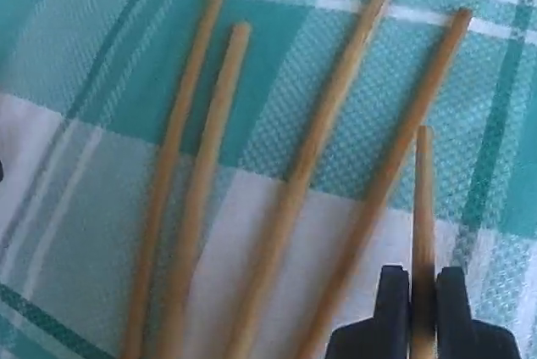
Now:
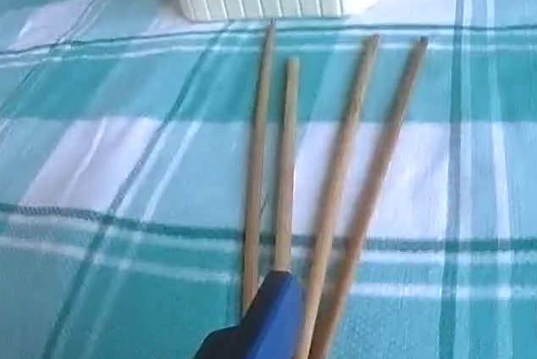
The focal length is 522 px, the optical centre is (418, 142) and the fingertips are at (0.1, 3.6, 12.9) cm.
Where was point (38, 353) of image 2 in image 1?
out of view
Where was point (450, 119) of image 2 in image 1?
[462, 215]
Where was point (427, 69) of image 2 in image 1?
[455, 80]
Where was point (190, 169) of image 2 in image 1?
[78, 220]
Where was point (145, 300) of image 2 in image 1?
out of view
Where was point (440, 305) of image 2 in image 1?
out of view
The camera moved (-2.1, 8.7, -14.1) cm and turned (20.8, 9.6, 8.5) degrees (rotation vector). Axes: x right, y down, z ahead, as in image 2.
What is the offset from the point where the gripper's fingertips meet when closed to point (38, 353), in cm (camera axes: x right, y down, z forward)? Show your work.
Match in image 1: out of view, so can't triangulate
Depth ≈ 17.2 cm
Right of the camera ≈ -16.9 cm
Down from the camera ≈ 9.4 cm
From the fingertips = (right, down, depth) − fingertips = (-16.9, 9.4, 17.2) − (0.1, 3.6, 12.9) = (-17.0, 5.8, 4.3) cm
Would the fingertips close on that exact spot? no
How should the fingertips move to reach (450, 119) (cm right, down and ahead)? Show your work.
Match in image 1: (462, 215)
Lens distortion: small
With the camera's turn undone = (462, 215) rotated by (-20.8, -9.6, -8.5) degrees = (401, 426)
Shift in y = 426 − 119 = 307 px
Pixels from centre = 426 − 142 = 284 px
Depth = (focal length × move down − pixels from centre × move ahead) / shift = (522 × 8.7 − 284 × (-14.1)) / 307 = (4541.4 − (-4004.4)) / 307 = 8545.8 / 307 = 27.8 cm
Right of the camera = (x − centre x) × depth / focal length = (450 − 418) × 27.8 / 522 = 1.7 cm
Down from the camera = (y − centre y) × depth / focal length = (119 − 142) × 27.8 / 522 = -1.2 cm
From the fingertips = (right, down, depth) − fingertips = (1.7, -1.2, 27.8) − (0.1, 3.6, 12.9) = (1.6, -4.8, 14.9) cm
Would the fingertips close on that exact spot? no
